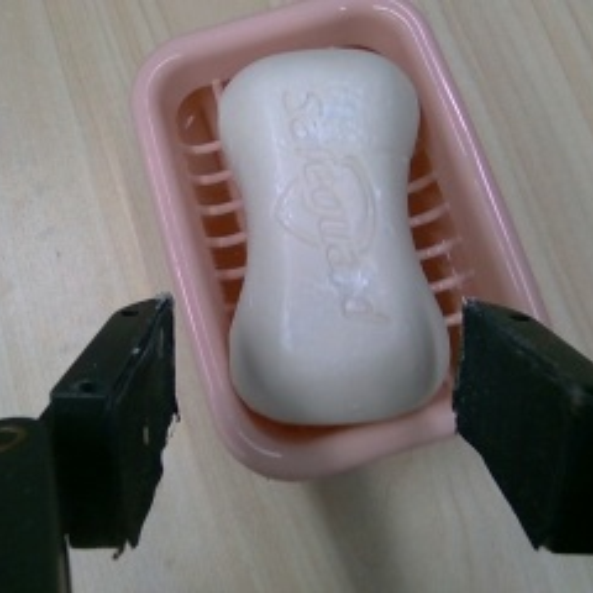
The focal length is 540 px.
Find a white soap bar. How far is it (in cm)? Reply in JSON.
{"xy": [339, 339], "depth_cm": 11.5}
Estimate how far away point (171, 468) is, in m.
0.156
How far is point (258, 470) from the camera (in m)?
0.126
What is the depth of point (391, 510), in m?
0.151
